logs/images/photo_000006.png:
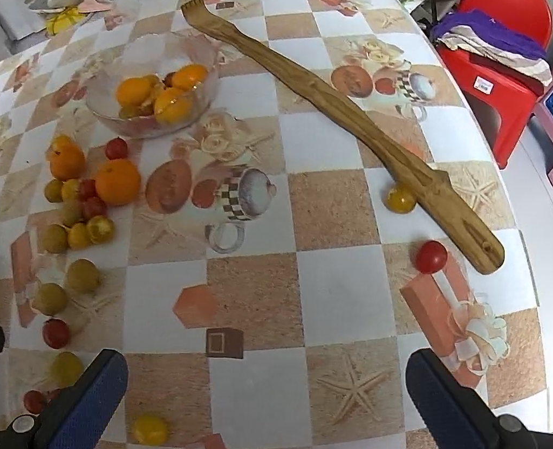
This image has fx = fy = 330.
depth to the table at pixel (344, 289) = 22 cm
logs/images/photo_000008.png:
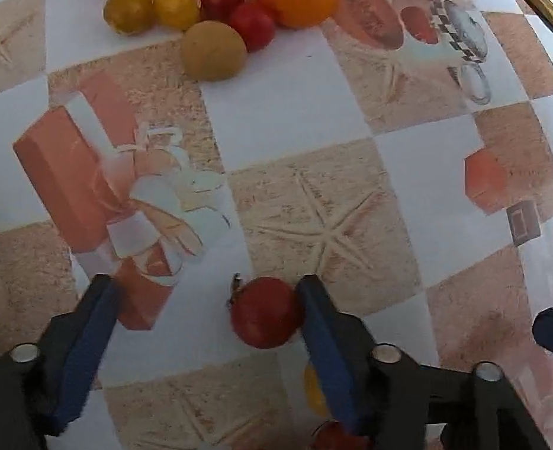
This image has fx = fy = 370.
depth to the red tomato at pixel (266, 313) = 11 cm
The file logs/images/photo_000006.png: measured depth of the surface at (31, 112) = 34 cm
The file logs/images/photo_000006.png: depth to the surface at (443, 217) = 22 cm
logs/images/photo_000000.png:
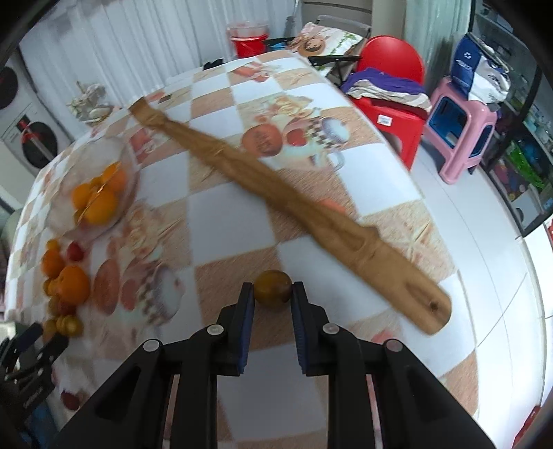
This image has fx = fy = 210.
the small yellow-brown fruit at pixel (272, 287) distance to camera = 11 cm
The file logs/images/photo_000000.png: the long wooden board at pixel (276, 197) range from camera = 15 cm
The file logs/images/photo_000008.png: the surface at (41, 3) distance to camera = 13 cm
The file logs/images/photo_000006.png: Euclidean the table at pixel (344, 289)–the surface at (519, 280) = 14 cm
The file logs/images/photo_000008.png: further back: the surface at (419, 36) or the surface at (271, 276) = the surface at (419, 36)
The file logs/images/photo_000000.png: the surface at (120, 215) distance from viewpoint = 17 cm
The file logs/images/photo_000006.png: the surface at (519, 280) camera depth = 20 cm
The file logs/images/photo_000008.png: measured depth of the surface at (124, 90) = 13 cm
